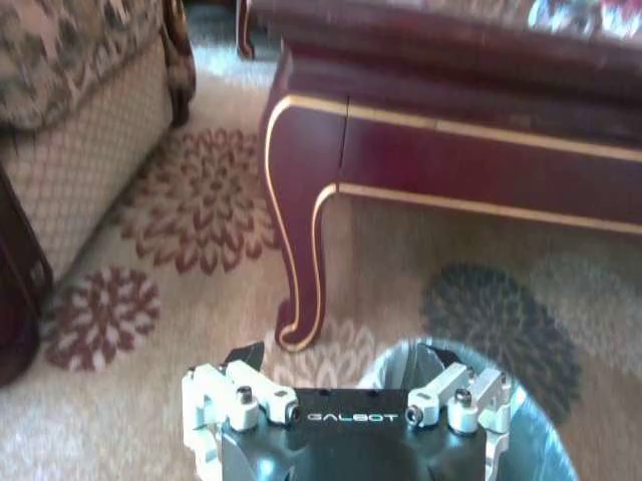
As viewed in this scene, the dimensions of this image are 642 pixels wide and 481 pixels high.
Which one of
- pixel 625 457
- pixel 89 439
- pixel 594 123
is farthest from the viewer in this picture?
pixel 625 457

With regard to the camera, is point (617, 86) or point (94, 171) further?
point (94, 171)

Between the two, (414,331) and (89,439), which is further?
(414,331)

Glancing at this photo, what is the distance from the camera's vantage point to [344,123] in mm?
462

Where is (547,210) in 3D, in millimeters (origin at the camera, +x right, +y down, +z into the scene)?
(361, -37, 529)

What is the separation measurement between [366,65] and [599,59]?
267 mm

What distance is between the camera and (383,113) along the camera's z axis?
45.1cm

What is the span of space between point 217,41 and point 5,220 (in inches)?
55.45

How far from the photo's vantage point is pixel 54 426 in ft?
1.911

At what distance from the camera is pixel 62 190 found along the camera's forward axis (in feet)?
2.134

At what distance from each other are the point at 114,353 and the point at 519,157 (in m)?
0.803

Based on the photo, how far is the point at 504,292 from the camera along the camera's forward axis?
906mm

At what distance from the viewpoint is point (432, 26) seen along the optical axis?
0.371 meters

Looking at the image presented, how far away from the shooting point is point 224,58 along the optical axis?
5.306ft

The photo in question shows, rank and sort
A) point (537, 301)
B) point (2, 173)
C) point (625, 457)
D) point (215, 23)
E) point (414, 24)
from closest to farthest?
point (414, 24) → point (2, 173) → point (625, 457) → point (537, 301) → point (215, 23)

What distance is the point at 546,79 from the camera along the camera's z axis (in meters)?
0.396

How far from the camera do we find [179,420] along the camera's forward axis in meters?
0.613

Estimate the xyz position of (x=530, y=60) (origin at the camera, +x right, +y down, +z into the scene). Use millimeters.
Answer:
(239, -158, 380)

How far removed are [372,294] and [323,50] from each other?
551 millimetres

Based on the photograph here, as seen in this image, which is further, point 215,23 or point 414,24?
point 215,23

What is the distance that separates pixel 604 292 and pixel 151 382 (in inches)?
47.22

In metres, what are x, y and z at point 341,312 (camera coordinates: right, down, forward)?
(0.039, 0.131, 0.809)

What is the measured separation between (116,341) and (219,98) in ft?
3.070
